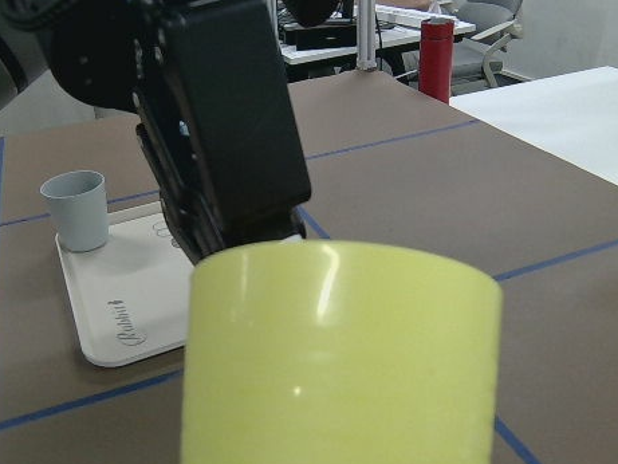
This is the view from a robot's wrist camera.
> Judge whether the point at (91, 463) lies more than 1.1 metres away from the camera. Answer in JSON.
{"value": false}
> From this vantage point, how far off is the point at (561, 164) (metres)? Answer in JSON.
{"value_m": 0.922}
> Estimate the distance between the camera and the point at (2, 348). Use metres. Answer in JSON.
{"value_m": 0.612}
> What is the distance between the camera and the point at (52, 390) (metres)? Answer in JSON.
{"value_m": 0.557}
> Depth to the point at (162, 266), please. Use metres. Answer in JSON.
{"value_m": 0.731}
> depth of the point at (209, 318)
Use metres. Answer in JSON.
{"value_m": 0.104}
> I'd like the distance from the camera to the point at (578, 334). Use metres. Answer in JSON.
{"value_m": 0.597}
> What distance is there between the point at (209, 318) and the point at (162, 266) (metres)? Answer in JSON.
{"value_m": 0.647}
